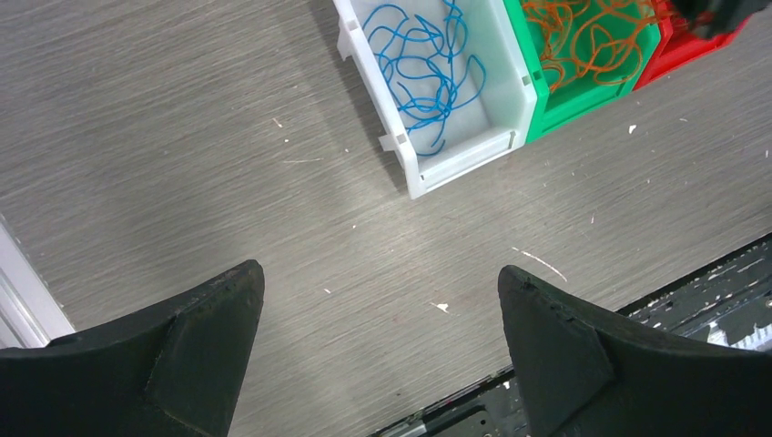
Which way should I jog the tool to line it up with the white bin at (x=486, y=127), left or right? right
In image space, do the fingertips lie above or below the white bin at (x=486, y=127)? below
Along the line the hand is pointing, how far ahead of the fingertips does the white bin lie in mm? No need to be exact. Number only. 238
